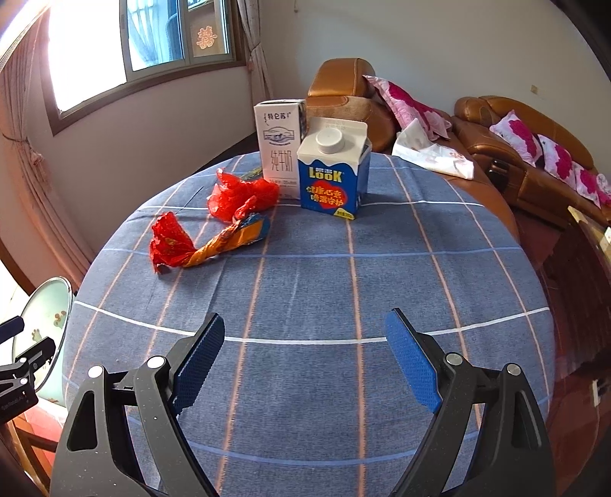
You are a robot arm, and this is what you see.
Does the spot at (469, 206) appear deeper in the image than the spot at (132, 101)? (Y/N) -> N
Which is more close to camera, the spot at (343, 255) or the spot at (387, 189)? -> The spot at (343, 255)
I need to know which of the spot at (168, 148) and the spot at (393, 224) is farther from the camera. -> The spot at (168, 148)
